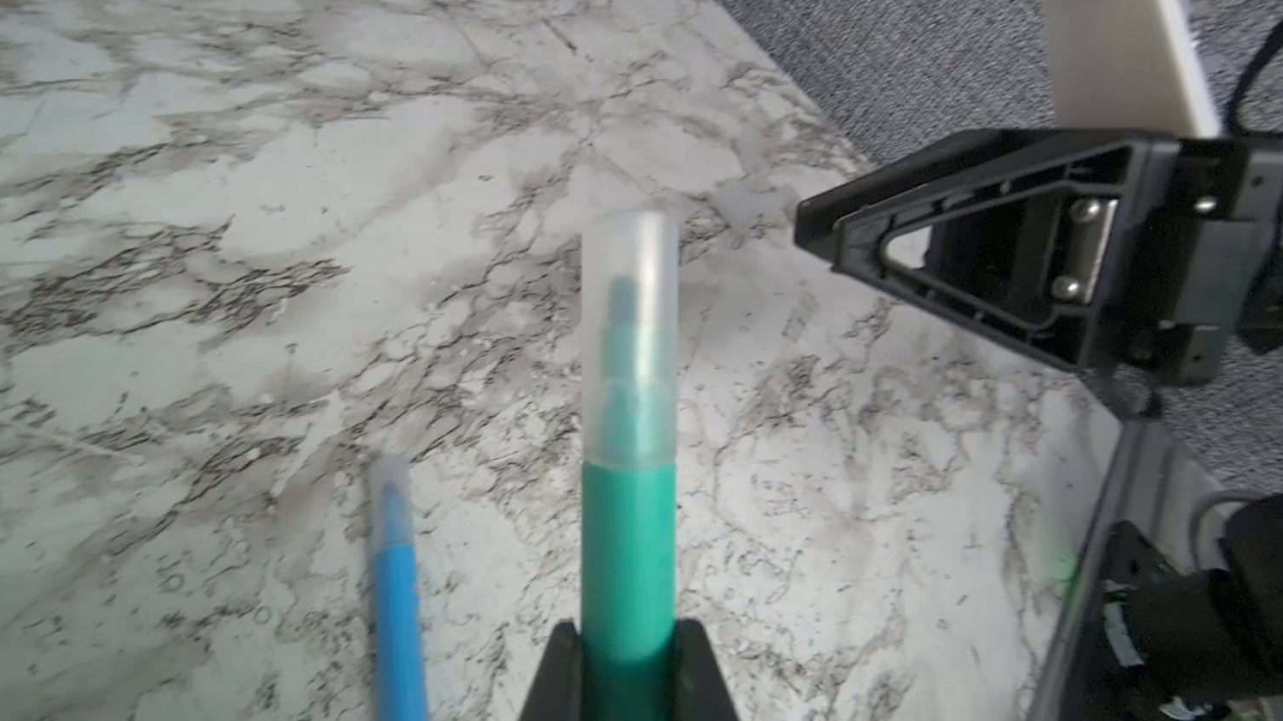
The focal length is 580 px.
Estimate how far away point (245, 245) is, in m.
0.276
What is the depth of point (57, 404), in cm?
21.1
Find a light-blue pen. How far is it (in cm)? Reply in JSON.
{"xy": [404, 708], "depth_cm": 19.3}
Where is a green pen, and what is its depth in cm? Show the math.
Pixel: (627, 278)
Edge pixels: (582, 519), (675, 519)
Size in the image = 675 - 582 = 93 px
Physical size ≈ 1.4 cm
Distance = focal length × physical size / size in the image = 580 × 1.4 / 93 = 8.7 cm
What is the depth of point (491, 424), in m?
0.277
